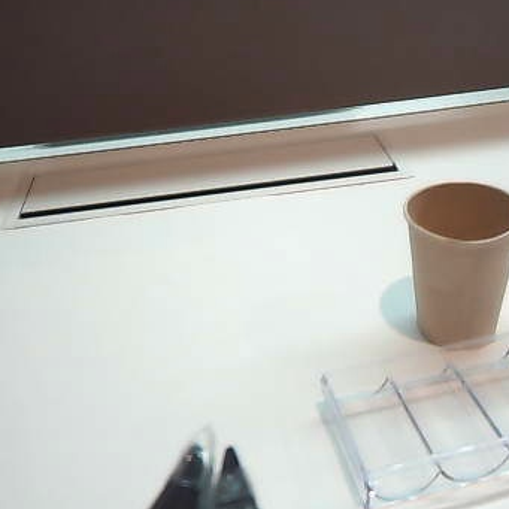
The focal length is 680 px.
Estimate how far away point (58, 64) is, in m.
0.69
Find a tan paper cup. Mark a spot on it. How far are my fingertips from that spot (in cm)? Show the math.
Where the fingertips would meet: pixel (209, 475), depth ≈ 9.5 cm
Tan paper cup: pixel (463, 223), depth ≈ 45.9 cm
Forward = object depth − fingertip depth = 45.9 − 9.5 = 36.4 cm
Right of the fingertips ≈ 13.7 cm
Down from the fingertips ≈ -2.5 cm
Straight-line distance = √(forward² + right² + down²) = √(36.4² + 13.7² + (-2.5)²) = 39.0 cm
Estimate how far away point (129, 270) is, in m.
0.55
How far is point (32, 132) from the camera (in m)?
0.73
